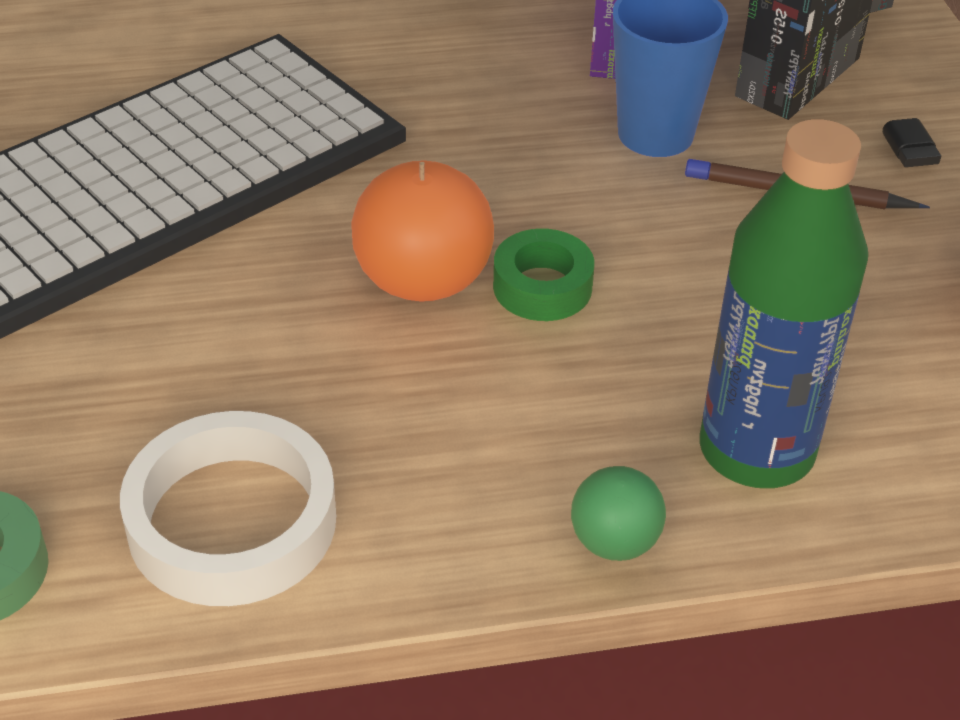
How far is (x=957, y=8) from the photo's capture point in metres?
1.520

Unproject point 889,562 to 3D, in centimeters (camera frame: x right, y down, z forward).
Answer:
(18.8, 9.3, 70.0)

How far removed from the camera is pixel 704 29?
35.22 inches

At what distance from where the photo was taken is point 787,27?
2.965 ft

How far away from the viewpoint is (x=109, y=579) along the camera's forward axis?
0.685m

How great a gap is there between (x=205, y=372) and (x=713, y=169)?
0.321 m

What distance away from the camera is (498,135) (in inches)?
36.47

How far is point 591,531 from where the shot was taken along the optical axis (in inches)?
26.56

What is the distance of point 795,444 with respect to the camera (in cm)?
71.0

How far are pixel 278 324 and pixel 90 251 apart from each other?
111mm

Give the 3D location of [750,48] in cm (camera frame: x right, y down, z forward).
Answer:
(16.5, -19.0, 93.0)

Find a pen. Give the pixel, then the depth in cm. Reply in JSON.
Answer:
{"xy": [768, 178], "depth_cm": 88.5}

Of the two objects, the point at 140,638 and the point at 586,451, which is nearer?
the point at 140,638

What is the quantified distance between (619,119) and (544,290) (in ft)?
0.542

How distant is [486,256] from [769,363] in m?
0.185

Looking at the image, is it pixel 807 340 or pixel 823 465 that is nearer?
pixel 807 340

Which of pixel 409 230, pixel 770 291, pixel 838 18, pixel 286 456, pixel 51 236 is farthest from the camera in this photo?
pixel 838 18

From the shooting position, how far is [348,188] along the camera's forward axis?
887 mm
